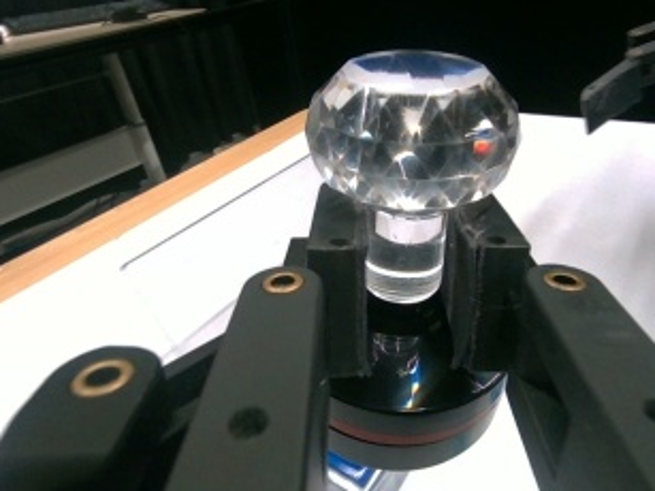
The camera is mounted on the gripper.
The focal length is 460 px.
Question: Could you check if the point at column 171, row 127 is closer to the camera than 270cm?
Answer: Yes

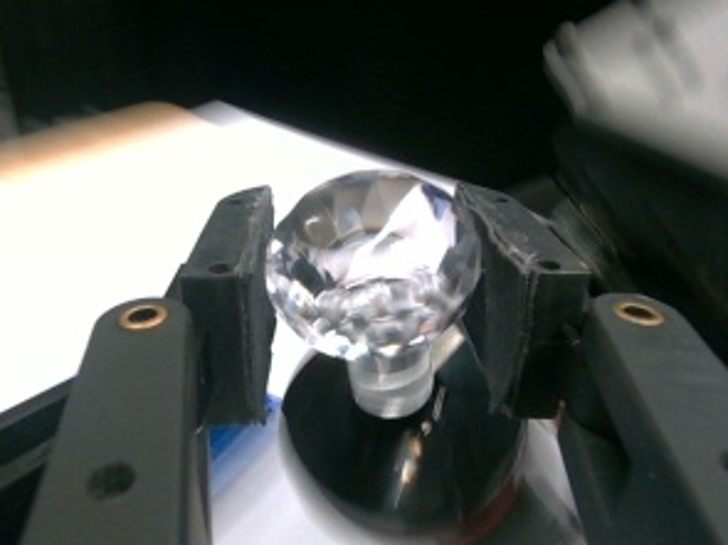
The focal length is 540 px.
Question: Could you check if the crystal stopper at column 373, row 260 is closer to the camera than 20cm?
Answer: Yes

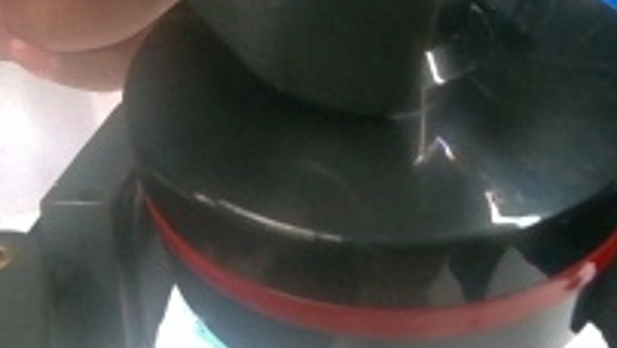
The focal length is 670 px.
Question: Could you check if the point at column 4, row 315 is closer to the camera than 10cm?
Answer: Yes

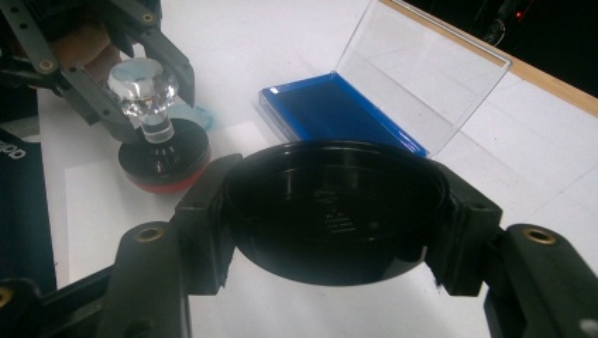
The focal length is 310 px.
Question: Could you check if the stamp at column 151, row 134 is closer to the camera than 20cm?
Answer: Yes

